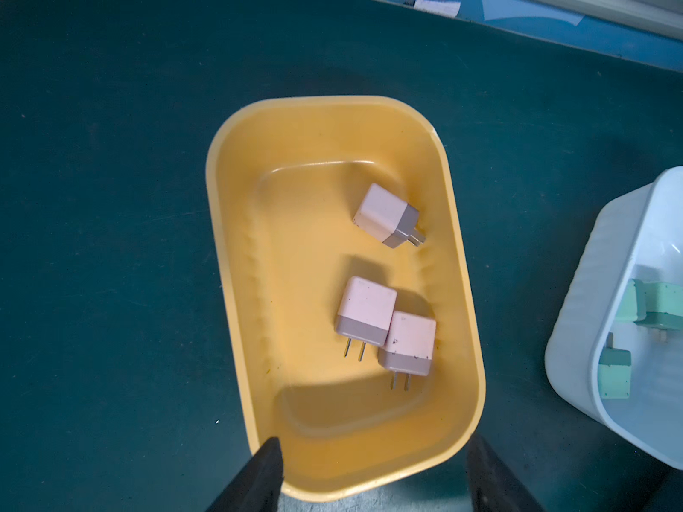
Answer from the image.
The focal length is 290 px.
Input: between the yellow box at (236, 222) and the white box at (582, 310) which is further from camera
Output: The white box
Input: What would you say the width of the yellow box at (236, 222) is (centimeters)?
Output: ~16.0 centimeters
